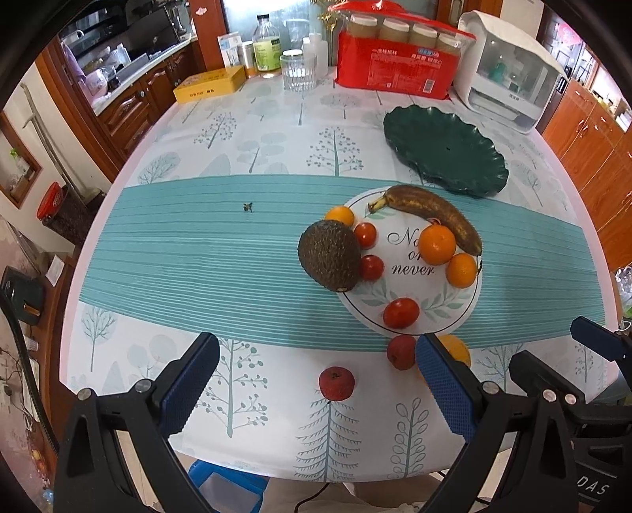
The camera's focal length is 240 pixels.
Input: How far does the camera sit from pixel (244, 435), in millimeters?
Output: approx. 195 millimeters
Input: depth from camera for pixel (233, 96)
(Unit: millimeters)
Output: approx. 456 millimeters
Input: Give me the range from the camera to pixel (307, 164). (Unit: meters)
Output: approx. 0.335 meters
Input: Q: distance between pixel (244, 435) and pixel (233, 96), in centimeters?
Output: approx. 64.9 centimeters
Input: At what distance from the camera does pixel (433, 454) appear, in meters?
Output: approx. 0.176 meters
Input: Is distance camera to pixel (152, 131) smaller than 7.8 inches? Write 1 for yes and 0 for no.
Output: 0
